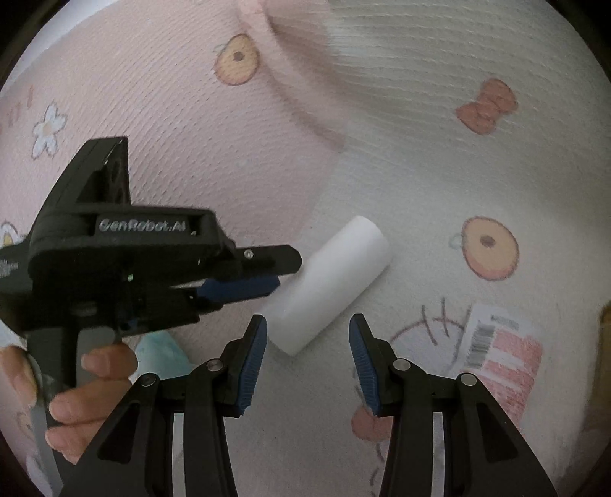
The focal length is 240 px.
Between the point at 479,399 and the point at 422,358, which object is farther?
the point at 422,358

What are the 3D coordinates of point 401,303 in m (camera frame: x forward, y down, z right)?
(0.138, 0.029, 0.061)

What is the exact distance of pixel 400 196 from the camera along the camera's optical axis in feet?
0.596

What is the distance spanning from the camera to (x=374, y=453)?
89 mm

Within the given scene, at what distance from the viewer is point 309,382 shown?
13.1 cm

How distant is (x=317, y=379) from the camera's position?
13.1 cm

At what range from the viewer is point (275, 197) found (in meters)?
0.220

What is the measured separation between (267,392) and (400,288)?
0.112 m

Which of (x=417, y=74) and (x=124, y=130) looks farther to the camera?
(x=124, y=130)

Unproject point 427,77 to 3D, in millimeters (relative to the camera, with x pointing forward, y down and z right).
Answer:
(104, -119, 80)

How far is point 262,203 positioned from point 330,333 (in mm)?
141

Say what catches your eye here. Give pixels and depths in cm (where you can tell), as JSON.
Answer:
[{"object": "red-and-white barcode label", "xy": [500, 352]}, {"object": "cylinder", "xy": [336, 279], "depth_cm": 13.8}, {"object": "pink knitted cloth", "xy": [172, 126]}]

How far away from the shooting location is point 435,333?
11.8cm

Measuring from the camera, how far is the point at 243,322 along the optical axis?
0.594 ft

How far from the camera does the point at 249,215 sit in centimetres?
22.9

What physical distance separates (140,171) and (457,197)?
312 mm

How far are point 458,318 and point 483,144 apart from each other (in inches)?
5.10

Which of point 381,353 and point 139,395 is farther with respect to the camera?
point 381,353
